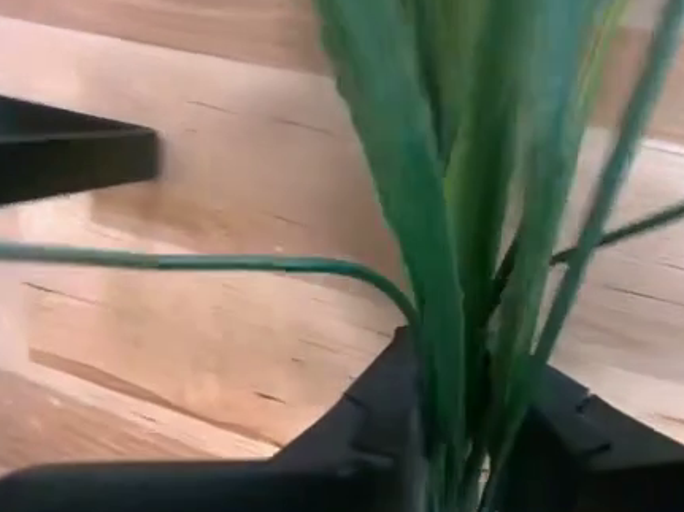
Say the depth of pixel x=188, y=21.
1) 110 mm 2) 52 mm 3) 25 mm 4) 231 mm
1

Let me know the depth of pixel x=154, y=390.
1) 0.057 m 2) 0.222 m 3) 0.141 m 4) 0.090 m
3

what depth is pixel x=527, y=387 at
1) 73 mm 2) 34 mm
1

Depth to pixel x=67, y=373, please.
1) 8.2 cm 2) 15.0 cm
2

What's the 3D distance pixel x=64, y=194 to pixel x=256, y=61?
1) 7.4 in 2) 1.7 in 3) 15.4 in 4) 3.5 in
2

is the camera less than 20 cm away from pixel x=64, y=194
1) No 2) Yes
2

